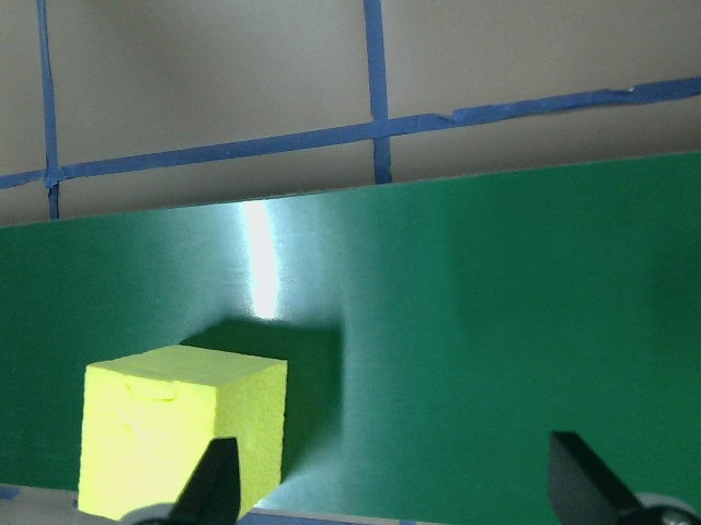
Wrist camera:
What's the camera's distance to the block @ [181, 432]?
Approx. 7.8 inches

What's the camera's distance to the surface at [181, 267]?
Approx. 10.0 inches

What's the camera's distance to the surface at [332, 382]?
Approx. 9.2 inches

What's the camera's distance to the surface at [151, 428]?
Approx. 7.9 inches

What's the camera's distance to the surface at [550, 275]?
Approx. 8.0 inches

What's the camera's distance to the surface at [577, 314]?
Approx. 7.9 inches

